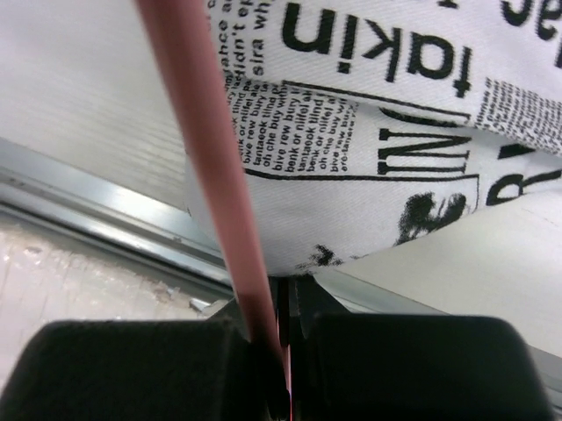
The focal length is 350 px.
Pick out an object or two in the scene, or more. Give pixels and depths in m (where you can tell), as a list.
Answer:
- hanger wire [212,174]
- trousers [369,132]: 0.111 m

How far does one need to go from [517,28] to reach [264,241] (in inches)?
4.45

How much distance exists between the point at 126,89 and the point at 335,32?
0.116 m

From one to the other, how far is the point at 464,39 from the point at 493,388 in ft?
0.376

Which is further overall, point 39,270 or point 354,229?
point 39,270

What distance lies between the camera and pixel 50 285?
0.616ft

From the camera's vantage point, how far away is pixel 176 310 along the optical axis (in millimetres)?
194

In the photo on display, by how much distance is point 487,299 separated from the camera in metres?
0.204

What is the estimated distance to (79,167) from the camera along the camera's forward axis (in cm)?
17.8

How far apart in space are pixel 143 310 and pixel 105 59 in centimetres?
13.3

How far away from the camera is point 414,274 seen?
19.8 cm

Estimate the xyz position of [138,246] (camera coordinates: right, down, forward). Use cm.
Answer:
(-8.1, 1.9, 19.0)

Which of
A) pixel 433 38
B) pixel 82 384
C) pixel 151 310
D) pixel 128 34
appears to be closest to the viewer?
pixel 82 384

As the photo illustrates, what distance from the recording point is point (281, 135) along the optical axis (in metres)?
0.107

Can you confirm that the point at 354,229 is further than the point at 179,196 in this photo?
No

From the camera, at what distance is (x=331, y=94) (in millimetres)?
106

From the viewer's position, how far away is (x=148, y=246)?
0.190 m

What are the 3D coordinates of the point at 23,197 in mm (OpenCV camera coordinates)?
(-139, -8, 182)
